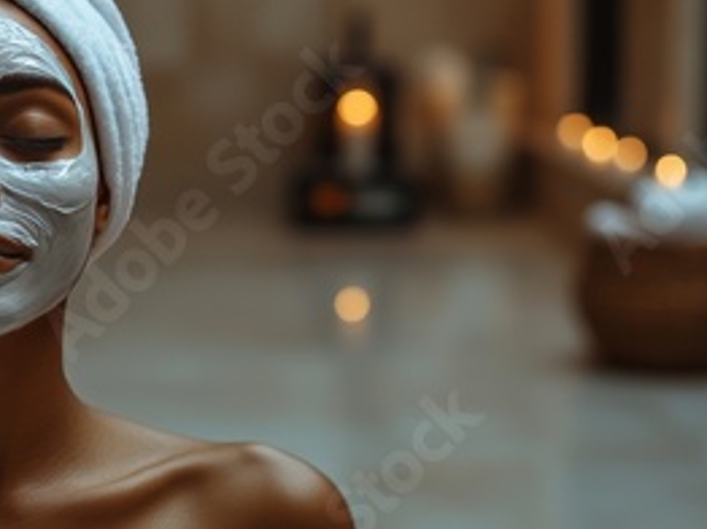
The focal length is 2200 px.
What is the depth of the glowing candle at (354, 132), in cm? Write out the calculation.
Edges: (357, 87), (357, 178)
Real size ≈ 39.9 cm
Size in pixels = 178 − 87 = 91 px
Distance from the camera = focal length × real size / size in pixels = 2200 × 39.9 / 91 = 964.6 cm
